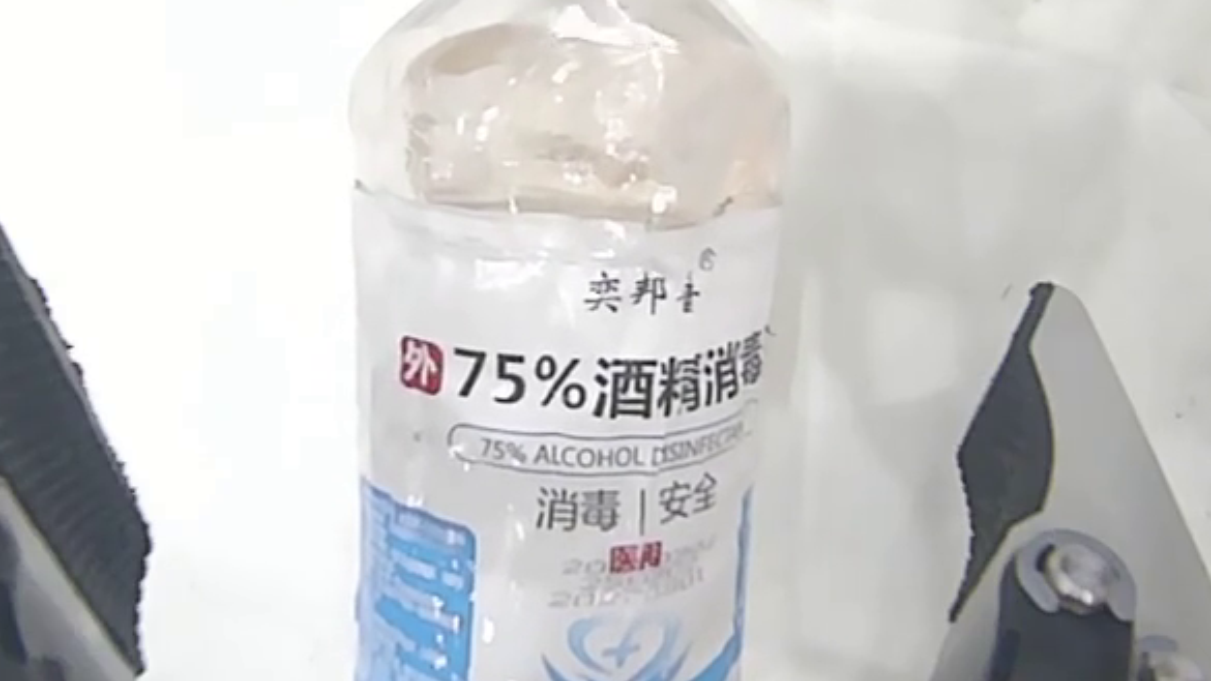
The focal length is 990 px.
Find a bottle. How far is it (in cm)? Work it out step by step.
Pixel: (568, 135)
Endpoints: (359, 309), (769, 309)
Apparent size = 769 − 359 = 410 px
Actual size ≈ 5.8 cm
Distance = focal length × actual size ÷ apparent size = 990 × 5.8 ÷ 410 = 14.0 cm
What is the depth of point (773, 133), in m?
0.142
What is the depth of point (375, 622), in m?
0.149
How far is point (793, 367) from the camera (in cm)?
18.4
